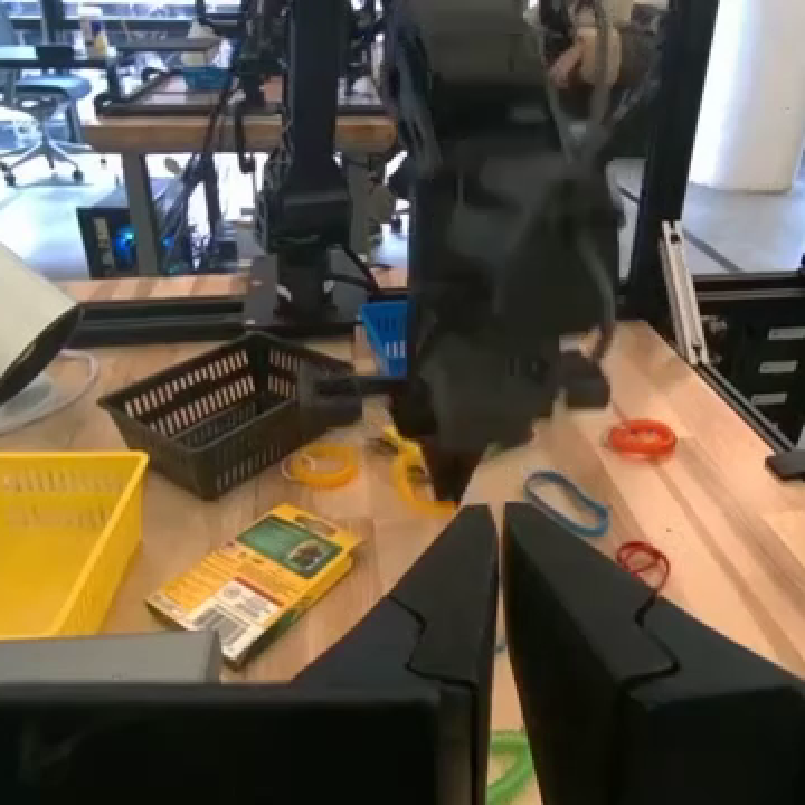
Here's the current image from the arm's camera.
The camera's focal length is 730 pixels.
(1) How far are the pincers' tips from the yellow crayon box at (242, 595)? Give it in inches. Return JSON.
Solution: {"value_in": 13.2}
